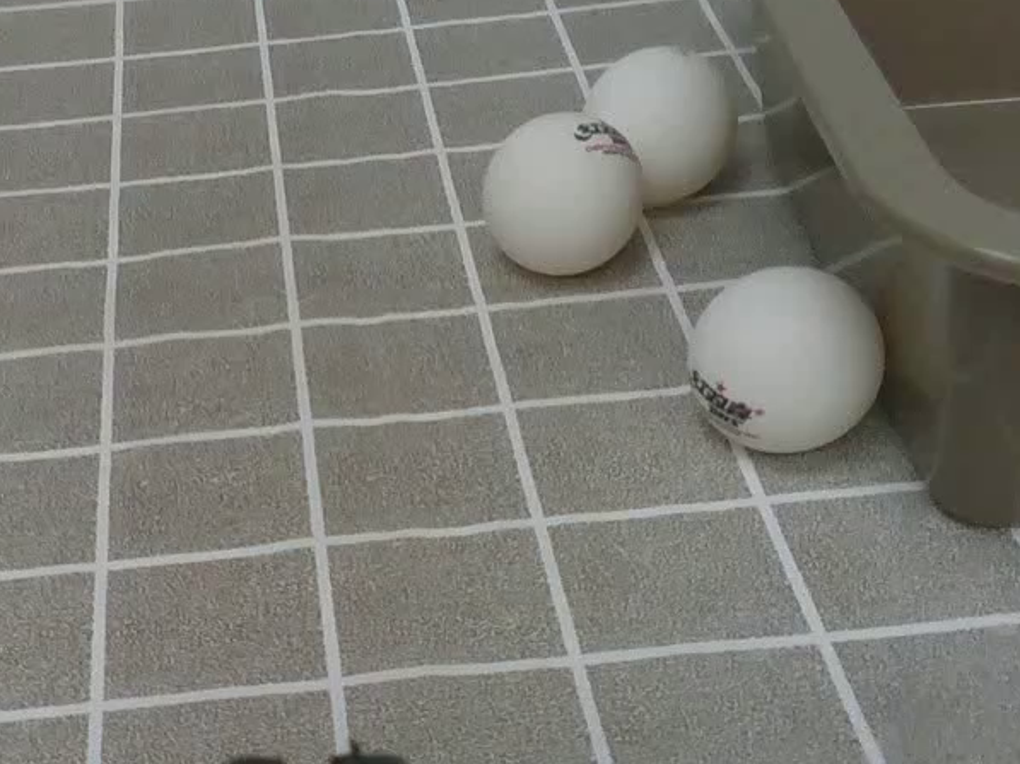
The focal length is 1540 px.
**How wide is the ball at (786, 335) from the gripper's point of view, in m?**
About 0.040 m.

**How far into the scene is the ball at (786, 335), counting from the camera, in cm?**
About 33.5 cm.

